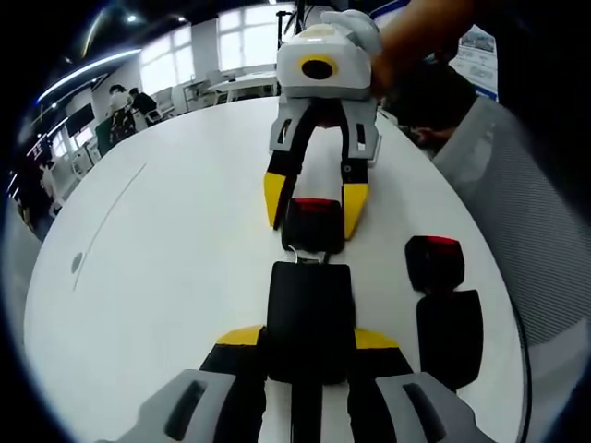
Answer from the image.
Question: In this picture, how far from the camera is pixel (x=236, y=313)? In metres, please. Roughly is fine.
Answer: 0.13

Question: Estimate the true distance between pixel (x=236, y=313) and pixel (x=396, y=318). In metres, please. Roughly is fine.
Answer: 0.12

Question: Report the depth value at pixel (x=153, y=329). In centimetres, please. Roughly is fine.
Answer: 11

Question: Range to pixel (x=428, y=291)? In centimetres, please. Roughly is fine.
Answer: 13

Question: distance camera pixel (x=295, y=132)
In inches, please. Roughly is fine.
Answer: 6

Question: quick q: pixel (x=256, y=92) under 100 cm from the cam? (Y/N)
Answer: N

